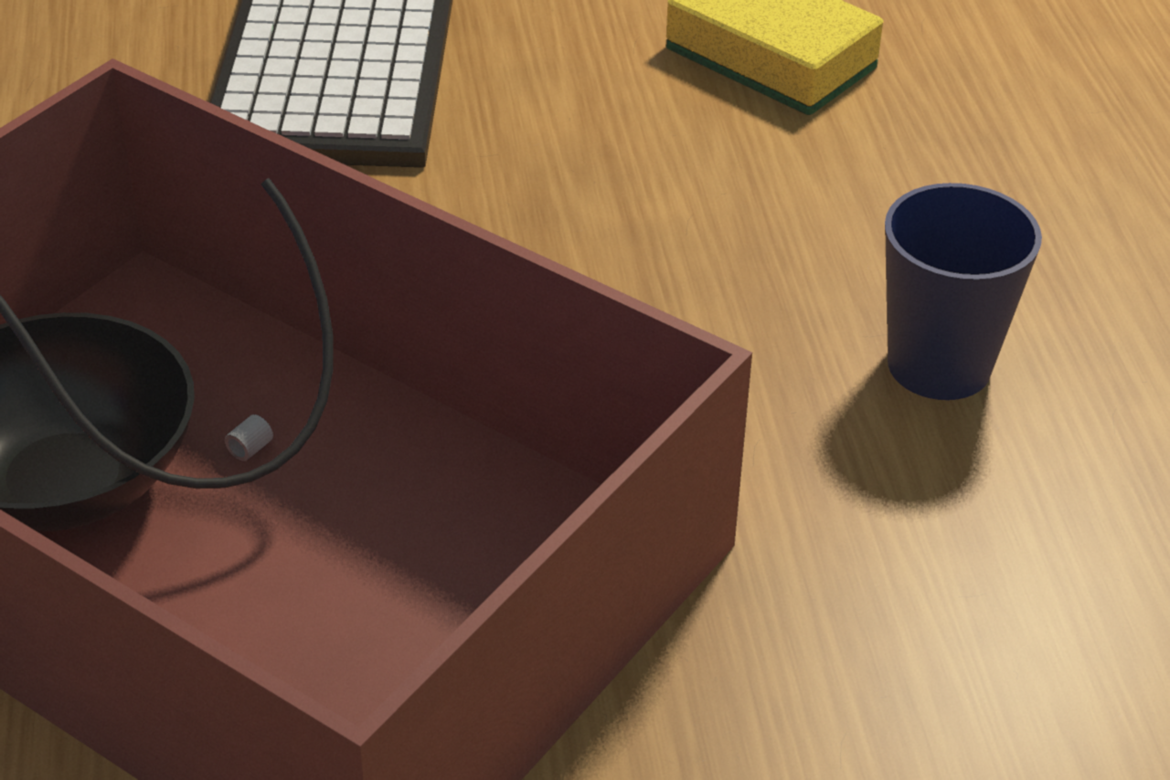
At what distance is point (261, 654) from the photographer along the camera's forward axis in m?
0.907

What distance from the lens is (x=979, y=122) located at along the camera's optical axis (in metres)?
1.221

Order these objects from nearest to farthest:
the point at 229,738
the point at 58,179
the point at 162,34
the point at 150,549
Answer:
the point at 229,738 < the point at 150,549 < the point at 58,179 < the point at 162,34

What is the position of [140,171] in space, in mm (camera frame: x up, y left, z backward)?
(114, 231, -1073)

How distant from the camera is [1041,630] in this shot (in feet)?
3.044

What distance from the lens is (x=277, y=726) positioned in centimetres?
75.5

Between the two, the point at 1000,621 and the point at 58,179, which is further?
the point at 58,179

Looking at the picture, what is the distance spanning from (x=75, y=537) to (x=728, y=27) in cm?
50.8

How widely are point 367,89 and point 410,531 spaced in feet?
1.134

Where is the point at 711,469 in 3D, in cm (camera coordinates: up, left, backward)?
(-3.4, -5.5, -89.9)

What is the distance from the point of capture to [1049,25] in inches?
51.23

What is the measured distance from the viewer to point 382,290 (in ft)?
3.300

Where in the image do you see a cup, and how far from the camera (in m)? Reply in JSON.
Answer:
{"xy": [950, 309], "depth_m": 0.990}

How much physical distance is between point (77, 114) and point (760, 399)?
369 mm

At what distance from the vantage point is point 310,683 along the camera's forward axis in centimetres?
89.5

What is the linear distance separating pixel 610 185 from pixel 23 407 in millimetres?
354

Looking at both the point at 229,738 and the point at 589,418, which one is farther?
the point at 589,418

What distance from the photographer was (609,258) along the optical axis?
1.121m
